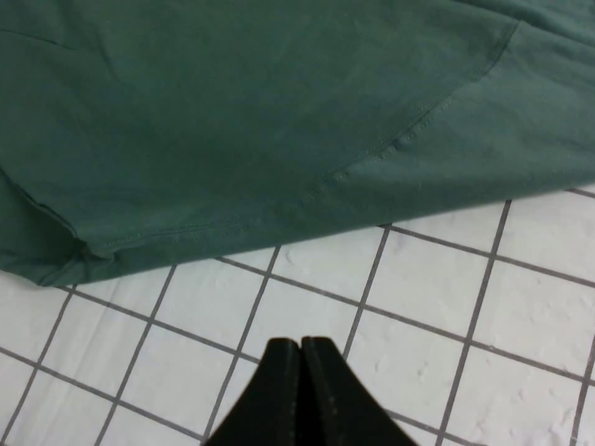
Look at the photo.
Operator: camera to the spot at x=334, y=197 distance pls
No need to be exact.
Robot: Approximately 0.28 m.
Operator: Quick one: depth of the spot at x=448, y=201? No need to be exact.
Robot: Approximately 0.27 m.
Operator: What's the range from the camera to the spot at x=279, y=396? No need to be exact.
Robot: Approximately 0.09 m.
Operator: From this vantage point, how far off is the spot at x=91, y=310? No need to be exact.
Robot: Approximately 0.29 m.
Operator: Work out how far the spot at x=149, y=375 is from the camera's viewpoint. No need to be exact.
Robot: Approximately 0.27 m.
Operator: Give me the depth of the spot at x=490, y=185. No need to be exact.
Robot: Approximately 0.27 m.
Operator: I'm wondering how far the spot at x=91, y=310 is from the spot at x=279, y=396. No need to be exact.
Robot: Approximately 0.23 m.
